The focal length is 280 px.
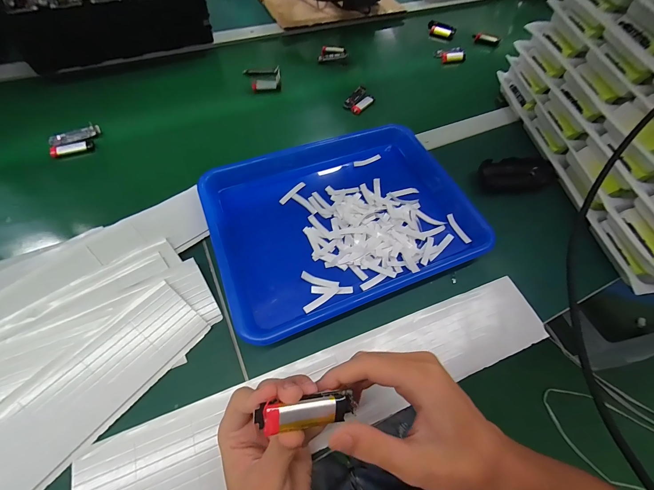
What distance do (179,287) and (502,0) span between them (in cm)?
127.3

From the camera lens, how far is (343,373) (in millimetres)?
207

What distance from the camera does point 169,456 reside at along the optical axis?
25.2 centimetres

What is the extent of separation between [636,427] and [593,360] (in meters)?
0.25

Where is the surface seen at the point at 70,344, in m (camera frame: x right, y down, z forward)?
(-0.244, 0.095, 0.267)

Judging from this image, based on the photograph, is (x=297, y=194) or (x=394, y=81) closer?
(x=297, y=194)

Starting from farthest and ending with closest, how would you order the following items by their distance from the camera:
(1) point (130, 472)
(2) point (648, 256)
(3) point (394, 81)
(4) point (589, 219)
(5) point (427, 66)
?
1. (3) point (394, 81)
2. (5) point (427, 66)
3. (4) point (589, 219)
4. (2) point (648, 256)
5. (1) point (130, 472)

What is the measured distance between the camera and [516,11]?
2.944 feet

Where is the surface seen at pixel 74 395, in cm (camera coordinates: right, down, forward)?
(-22.8, 13.6, 25.4)

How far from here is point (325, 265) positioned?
0.35m

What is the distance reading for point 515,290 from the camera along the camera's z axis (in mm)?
348

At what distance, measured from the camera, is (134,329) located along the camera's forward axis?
0.933 ft

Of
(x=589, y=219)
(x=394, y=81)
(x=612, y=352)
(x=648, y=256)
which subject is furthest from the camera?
(x=612, y=352)

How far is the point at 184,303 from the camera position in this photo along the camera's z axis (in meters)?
0.31

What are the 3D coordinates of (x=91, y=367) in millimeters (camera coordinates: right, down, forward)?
(-220, 115, 263)

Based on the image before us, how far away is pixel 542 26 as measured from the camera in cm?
47.6

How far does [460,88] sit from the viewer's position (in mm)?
634

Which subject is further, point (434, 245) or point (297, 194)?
point (297, 194)

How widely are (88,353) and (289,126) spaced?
0.73 meters

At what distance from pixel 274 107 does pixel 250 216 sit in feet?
1.80

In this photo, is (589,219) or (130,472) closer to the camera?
(130,472)

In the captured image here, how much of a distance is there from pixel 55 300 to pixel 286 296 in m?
0.23

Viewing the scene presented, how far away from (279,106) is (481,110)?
20.22 inches
